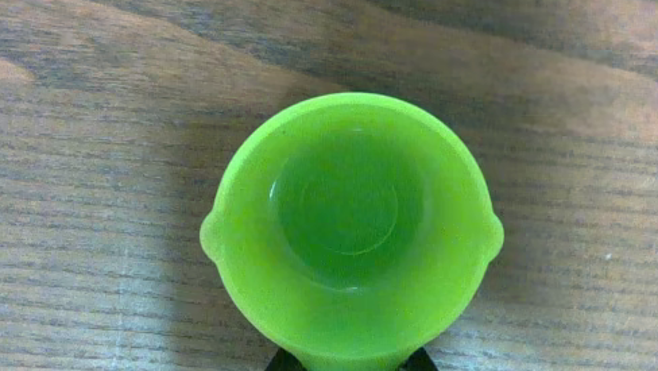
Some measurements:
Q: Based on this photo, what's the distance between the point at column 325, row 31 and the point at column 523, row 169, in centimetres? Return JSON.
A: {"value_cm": 5.2}
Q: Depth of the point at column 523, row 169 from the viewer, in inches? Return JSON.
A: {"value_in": 3.7}
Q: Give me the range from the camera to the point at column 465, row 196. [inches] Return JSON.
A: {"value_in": 2.9}
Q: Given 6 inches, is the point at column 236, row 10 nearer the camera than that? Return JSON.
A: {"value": true}
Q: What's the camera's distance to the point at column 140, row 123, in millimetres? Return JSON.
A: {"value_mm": 96}
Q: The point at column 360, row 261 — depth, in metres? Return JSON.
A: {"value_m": 0.092}
